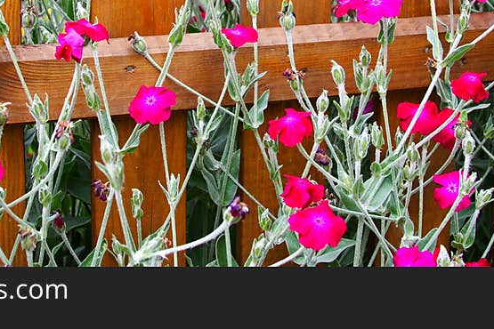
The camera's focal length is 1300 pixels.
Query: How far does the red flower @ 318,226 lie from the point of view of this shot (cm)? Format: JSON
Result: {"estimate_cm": 76.6}
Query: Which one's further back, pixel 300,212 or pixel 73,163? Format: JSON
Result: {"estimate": "pixel 73,163"}
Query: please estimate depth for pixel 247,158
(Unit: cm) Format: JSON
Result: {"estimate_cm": 90.8}
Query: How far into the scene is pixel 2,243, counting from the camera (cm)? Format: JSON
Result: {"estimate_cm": 88.4}
